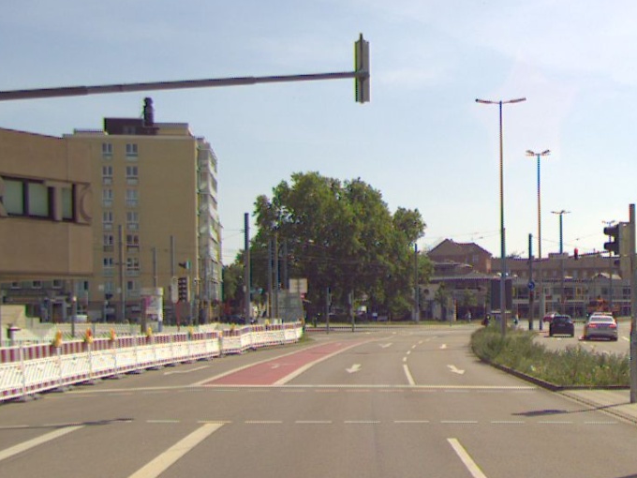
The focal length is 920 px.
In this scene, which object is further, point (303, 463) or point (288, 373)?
point (288, 373)

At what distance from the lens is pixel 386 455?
30.6ft

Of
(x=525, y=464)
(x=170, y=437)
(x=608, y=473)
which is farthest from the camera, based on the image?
(x=170, y=437)

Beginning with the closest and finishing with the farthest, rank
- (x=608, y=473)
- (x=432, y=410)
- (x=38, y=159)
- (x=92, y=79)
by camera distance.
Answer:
(x=608, y=473) < (x=432, y=410) < (x=92, y=79) < (x=38, y=159)

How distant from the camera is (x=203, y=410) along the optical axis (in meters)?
13.4

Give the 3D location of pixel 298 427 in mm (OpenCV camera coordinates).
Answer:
(-237, 2276, 11544)

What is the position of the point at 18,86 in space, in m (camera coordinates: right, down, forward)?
(-5.05, -2.46, 16.90)

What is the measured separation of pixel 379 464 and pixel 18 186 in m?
27.3

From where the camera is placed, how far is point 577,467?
8526 mm

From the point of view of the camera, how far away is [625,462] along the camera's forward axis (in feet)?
28.7

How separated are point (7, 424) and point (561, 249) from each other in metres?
59.9

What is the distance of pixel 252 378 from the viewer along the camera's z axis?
19690 millimetres

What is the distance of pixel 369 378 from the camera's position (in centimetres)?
1972

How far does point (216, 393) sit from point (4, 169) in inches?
778

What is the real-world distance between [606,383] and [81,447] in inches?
443

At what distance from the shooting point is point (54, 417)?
12857mm

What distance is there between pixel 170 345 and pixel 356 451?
23.5 metres

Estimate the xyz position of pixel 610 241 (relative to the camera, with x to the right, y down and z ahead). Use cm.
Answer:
(531, 4, 1628)

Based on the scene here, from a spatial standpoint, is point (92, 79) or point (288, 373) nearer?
point (92, 79)

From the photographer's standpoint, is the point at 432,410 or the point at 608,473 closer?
the point at 608,473

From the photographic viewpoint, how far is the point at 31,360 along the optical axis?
20.1 meters

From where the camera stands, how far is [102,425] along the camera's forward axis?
12.0 metres

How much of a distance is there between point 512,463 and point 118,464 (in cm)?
374
